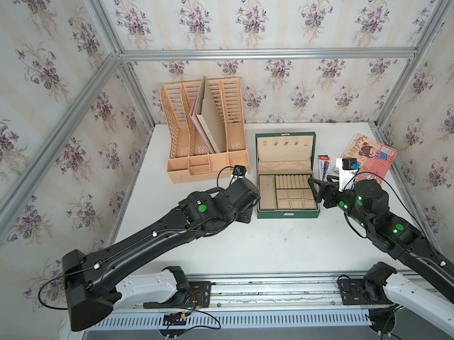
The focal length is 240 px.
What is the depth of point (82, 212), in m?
0.784
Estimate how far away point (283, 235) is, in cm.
87.2
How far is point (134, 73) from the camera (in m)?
1.039
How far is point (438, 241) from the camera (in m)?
0.899
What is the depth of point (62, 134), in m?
0.660
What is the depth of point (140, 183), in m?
1.019
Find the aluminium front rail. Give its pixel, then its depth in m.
(248, 292), 0.762 m
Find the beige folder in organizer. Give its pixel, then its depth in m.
(208, 117), 1.011 m
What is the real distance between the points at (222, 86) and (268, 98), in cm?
24.1
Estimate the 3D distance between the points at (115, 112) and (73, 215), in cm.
41.9
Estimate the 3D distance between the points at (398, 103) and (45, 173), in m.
1.351
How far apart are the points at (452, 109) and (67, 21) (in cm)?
129.5
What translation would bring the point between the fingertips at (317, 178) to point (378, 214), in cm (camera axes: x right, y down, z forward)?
8.4, 5.3, -20.7
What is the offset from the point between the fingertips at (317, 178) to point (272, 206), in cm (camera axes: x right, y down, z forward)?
-13.2, 12.6, 15.2
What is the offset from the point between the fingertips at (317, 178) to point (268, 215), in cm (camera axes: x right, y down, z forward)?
-14.6, 15.6, 14.0
